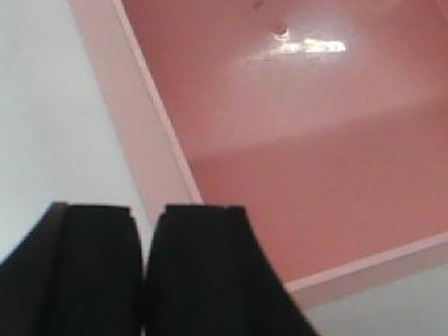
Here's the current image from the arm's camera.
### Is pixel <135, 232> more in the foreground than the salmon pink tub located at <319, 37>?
yes

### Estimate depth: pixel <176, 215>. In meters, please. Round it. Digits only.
0.11

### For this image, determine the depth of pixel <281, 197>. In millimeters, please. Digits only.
395

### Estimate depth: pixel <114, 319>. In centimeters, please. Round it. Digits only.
9

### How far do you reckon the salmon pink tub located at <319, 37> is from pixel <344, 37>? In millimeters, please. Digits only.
16

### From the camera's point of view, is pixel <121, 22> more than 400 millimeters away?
no

